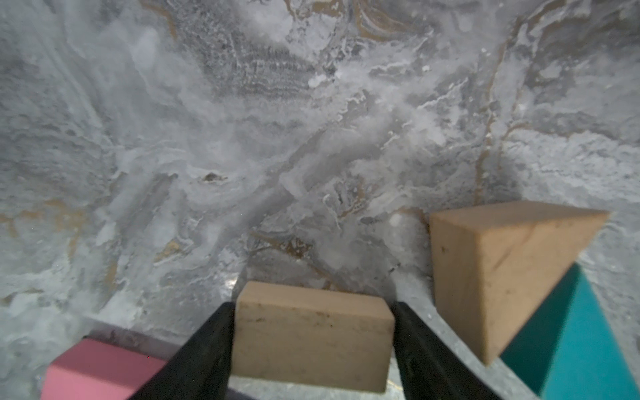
Work out how far the pink block @ (96,371) is from the camera's viewpoint. No need to be exact.
Answer: 85 mm
If you measured the plain wood block @ (312,336) with a tape, what would you get along its longest side? No need to be exact.
Answer: 59 mm
What distance separates the light blue block @ (563,354) from the camera? No need to be exact.
Answer: 68 mm
i need the depth for the plain wood block @ (312,336)
No need to be exact.
Answer: 82 mm
